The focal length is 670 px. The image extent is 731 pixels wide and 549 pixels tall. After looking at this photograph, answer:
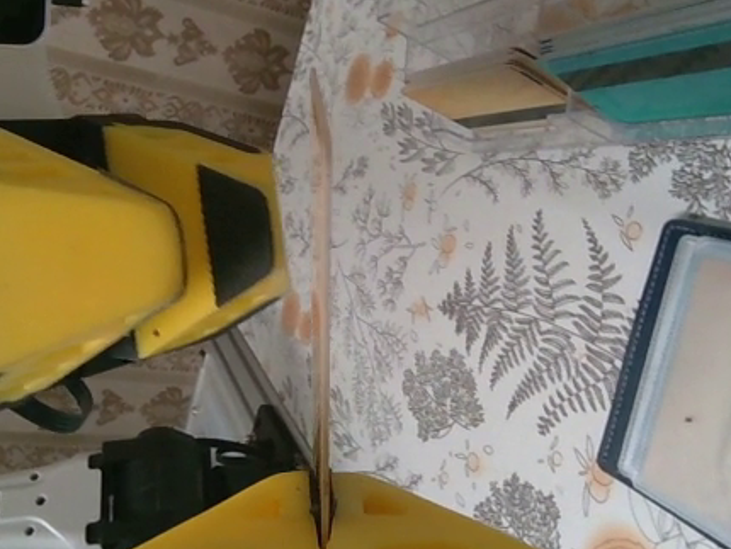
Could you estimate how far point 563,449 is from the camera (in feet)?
0.98

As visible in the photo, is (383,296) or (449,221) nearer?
(449,221)

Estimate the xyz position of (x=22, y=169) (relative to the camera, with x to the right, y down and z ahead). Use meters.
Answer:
(-0.058, -0.018, 0.107)

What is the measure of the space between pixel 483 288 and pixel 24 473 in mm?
316

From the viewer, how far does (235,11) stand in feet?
2.16

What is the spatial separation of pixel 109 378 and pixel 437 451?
497 millimetres

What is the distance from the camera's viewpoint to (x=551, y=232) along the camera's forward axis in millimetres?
322

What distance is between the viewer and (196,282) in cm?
13.7

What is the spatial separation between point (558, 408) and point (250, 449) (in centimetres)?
27.2

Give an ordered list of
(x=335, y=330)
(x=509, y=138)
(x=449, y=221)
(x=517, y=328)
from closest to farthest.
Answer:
(x=517, y=328)
(x=509, y=138)
(x=449, y=221)
(x=335, y=330)

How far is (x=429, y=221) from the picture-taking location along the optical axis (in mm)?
410

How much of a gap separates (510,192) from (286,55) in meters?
0.43

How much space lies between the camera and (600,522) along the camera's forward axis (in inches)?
10.96

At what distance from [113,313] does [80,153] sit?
0.08 metres

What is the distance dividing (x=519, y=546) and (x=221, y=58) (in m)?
0.67

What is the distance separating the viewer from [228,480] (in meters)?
0.47

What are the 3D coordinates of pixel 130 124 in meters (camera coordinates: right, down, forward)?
(-0.059, -0.037, 0.160)

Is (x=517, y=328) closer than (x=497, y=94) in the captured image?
No

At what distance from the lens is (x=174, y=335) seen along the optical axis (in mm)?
148

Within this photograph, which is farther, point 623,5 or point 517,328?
point 517,328

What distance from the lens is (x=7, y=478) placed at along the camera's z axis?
416 mm

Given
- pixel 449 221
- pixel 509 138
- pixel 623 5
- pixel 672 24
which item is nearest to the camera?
pixel 672 24

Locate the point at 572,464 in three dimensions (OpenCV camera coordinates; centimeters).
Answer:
(8.8, 8.2, 29.5)
